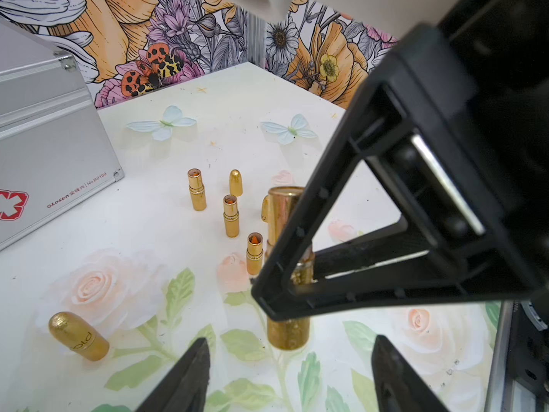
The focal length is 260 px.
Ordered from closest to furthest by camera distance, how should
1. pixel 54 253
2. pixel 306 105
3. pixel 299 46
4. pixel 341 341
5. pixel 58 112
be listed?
pixel 341 341 → pixel 58 112 → pixel 54 253 → pixel 306 105 → pixel 299 46

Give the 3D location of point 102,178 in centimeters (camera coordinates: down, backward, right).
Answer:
(-3.6, -38.6, -24.0)

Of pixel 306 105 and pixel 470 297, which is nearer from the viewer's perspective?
pixel 470 297

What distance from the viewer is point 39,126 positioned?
0.979 ft

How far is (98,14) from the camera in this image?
1.597 feet

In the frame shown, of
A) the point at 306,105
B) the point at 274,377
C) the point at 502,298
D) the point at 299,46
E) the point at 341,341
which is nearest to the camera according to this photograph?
the point at 502,298

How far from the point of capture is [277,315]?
0.313 feet

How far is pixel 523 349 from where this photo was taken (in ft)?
0.875

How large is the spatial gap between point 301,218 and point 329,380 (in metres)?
0.239

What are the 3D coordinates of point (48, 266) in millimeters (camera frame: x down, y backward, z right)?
(65, -317, -257)

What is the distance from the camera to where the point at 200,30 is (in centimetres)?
64.6

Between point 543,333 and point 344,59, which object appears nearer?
point 543,333

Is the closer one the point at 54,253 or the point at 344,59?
the point at 54,253

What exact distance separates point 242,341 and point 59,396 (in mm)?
159

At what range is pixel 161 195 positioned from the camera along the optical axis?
0.399 metres

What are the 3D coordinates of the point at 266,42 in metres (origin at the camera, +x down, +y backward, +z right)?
(-0.451, -0.768, -0.021)

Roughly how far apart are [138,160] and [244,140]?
18.1cm

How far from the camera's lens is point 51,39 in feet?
1.503

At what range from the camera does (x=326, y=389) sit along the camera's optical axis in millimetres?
248

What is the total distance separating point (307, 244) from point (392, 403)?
0.055 metres

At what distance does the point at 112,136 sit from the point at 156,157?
10.0 cm

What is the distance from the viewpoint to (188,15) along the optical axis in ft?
1.992

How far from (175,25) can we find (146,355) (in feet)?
2.030
